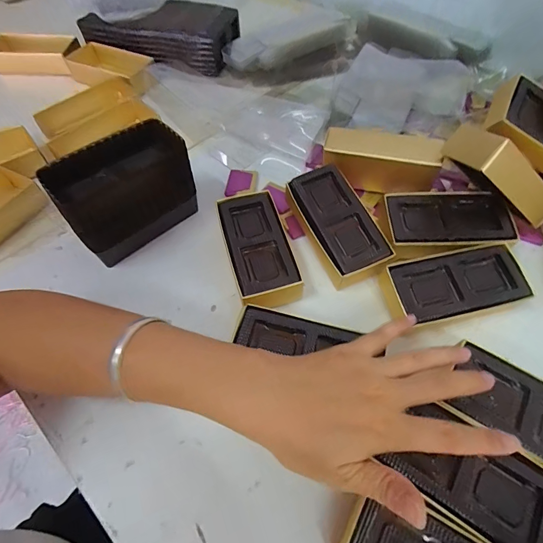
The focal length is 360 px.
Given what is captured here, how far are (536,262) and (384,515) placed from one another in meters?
0.275

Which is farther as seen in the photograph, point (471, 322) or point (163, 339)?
point (471, 322)

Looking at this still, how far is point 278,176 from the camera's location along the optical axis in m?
0.443

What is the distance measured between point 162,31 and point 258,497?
1.927 ft

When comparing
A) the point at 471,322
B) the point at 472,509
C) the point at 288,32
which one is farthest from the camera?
the point at 288,32

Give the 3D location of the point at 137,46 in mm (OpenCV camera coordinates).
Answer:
(-197, -332, 535)

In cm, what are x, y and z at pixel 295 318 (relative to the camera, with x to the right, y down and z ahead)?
(1.9, 3.7, 28.5)

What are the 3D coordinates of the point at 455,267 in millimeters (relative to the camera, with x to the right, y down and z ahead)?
(159, -4, 306)

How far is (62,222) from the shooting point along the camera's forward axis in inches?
14.89

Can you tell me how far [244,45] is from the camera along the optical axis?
20.30 inches

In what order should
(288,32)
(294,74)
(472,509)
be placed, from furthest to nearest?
(288,32)
(294,74)
(472,509)

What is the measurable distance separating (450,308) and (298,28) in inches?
20.34

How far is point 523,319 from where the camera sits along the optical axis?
0.314m

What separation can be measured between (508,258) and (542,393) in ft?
0.375

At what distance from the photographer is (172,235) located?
382 millimetres

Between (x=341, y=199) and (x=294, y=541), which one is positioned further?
(x=341, y=199)

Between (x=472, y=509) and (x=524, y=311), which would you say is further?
(x=524, y=311)

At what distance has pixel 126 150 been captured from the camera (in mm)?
341

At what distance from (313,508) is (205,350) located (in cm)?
12.9

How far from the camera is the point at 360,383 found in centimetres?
22.3

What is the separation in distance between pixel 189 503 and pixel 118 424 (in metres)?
0.079

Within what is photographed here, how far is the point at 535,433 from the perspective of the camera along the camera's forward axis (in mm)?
241

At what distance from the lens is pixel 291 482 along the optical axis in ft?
0.825
